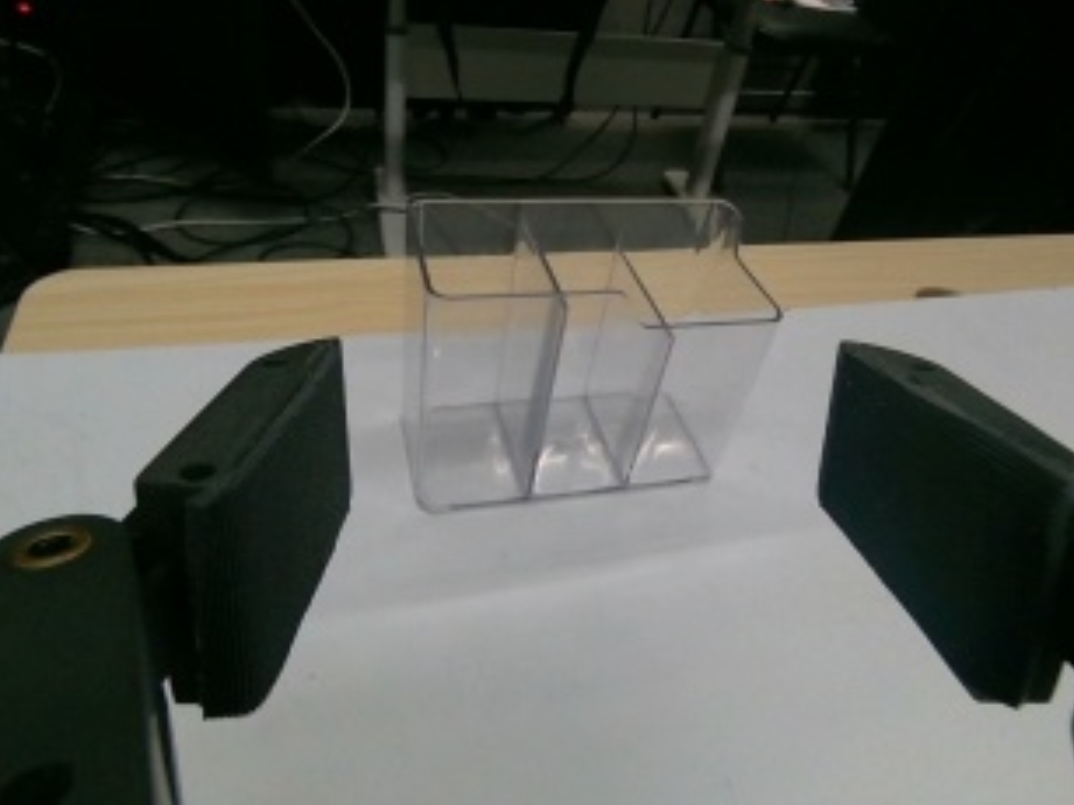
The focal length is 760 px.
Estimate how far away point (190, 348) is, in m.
0.343
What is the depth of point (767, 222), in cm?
181.2
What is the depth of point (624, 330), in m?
0.252
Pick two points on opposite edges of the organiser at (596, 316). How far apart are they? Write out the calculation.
True span ≈ 11.2 cm
Edges: (591, 201), (591, 491)
Apparent span = 491 - 201 = 290 px
